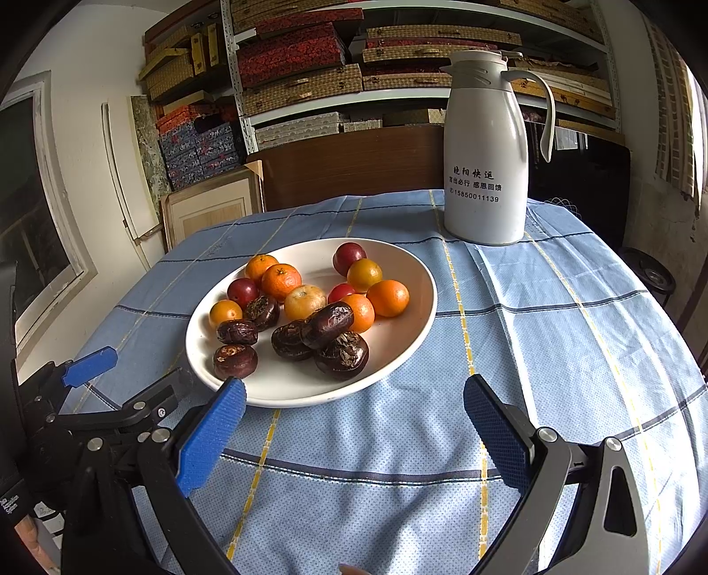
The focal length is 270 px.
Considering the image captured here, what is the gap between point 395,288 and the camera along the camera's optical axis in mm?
248

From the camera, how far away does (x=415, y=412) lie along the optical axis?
0.19 meters

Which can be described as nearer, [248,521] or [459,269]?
[248,521]

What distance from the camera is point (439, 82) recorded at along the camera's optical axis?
2.657 feet

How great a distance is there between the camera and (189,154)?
1.13 meters

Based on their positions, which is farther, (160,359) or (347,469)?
(160,359)

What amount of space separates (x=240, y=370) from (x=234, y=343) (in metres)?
0.03

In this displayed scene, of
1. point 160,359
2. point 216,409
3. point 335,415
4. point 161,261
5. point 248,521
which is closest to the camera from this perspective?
point 216,409

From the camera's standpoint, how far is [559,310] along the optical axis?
0.777ft

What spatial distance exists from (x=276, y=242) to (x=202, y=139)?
3.825 ft

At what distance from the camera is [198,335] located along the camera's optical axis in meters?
0.25

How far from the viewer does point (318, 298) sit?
25.9 centimetres

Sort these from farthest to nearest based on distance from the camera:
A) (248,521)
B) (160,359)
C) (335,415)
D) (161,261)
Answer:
(161,261)
(160,359)
(335,415)
(248,521)

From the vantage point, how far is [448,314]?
0.27 meters

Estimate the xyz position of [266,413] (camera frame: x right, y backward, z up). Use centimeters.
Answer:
(-7.3, -20.2, -9.2)

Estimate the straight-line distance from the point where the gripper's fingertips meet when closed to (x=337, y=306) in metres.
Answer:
0.08

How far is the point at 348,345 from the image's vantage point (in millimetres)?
205

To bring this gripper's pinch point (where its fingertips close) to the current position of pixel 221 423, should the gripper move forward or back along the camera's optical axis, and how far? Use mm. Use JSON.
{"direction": "back", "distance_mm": 43}

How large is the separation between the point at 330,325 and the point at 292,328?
60 millimetres

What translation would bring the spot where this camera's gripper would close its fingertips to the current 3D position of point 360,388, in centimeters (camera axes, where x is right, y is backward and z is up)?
(0.2, -4.2, -2.0)

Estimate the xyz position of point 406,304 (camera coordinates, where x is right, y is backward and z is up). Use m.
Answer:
(0.050, -0.264, -0.003)

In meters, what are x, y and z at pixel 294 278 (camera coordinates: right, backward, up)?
(-0.067, -0.293, 0.025)

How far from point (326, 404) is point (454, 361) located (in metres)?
0.11

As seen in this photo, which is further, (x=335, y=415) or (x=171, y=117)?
(x=171, y=117)

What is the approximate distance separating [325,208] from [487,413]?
22.22 inches

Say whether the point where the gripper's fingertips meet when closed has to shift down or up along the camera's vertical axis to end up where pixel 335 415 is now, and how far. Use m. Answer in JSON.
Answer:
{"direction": "down", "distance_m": 0.050}

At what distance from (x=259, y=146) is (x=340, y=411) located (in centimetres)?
128.6
